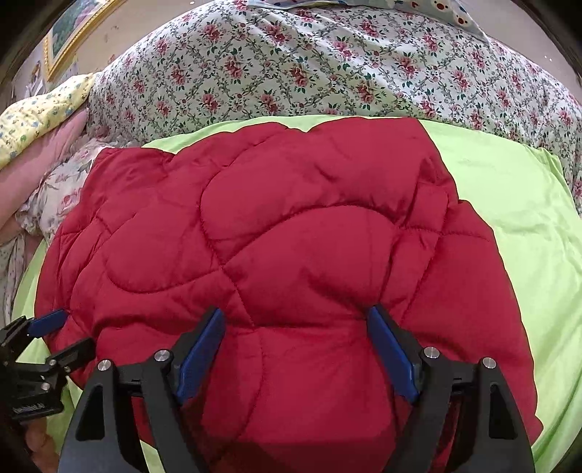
Question: Under 5 centimetres from the camera, the red quilted padded garment located at [273, 237]? Yes or no?
Answer: No

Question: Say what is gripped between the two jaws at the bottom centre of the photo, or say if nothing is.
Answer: Nothing is gripped

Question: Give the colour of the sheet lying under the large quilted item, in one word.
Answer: Green

Question: How far is the spot at pixel [341, 91] from where the picture was taken? Roughly is fine. Say it as you would aloud.
Answer: Thirty-seven centimetres

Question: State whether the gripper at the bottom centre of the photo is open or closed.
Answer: It is open

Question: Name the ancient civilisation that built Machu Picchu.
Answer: The Inca

Question: Can you tell how far the floral quilt located at [327, 66] is from the camera? Roughly is fine. Say it as you would aloud.
Answer: Thirty-four centimetres

